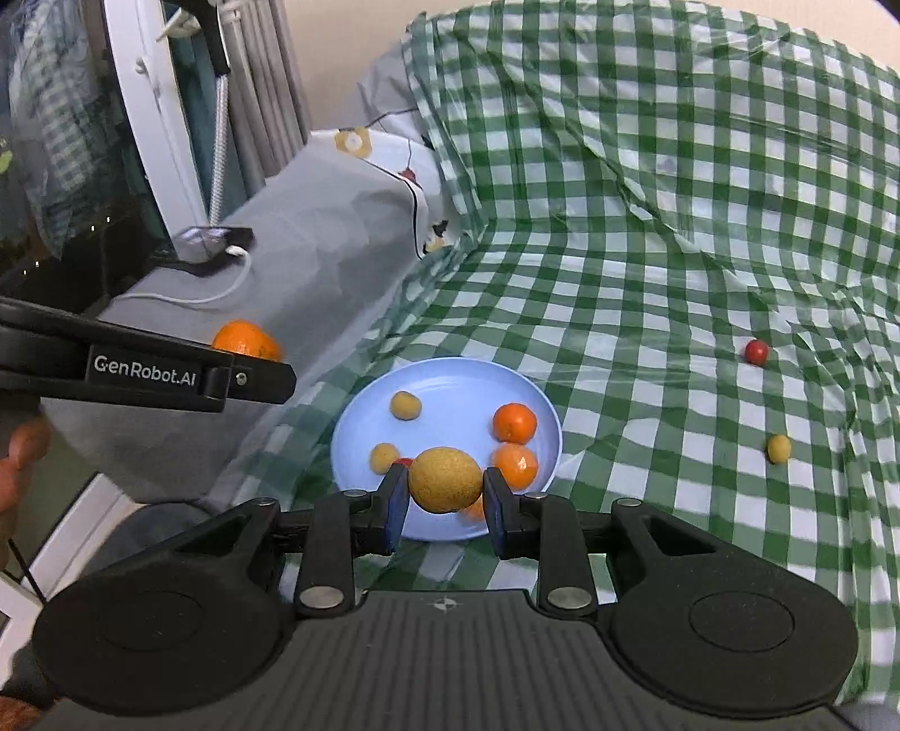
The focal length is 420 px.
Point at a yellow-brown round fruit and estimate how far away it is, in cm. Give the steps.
Location: (445, 478)
Edges: (445, 447), (445, 513)
Apparent size = 513 - 447 = 66 px
Actual size ≈ 2.1 cm
Depth = focal length × actual size / apparent size = 420 × 2.1 / 66 = 13.4 cm
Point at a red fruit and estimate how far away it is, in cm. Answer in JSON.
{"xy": [757, 351], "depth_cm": 38.3}
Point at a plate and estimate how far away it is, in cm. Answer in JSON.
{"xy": [460, 392], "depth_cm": 41.3}
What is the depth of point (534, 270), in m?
0.575
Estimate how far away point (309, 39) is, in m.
0.764
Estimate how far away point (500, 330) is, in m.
0.466
